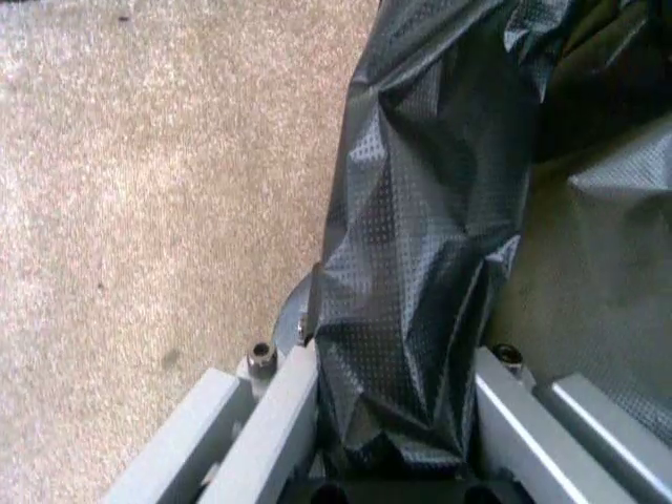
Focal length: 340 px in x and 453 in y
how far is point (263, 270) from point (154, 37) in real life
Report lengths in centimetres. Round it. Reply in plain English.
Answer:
Best guess: 23cm.
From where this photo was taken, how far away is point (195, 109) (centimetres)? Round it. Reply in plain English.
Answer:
It's about 36cm away.
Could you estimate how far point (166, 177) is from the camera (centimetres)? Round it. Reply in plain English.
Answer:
35cm from the camera.
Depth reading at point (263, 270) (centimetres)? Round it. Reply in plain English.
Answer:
Around 34cm.
